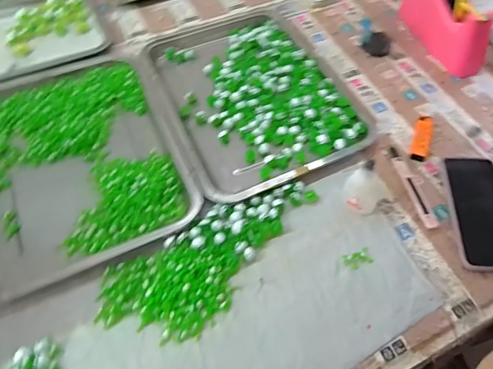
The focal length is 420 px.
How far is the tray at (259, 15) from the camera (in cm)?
65.3
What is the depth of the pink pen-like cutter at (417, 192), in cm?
55.5
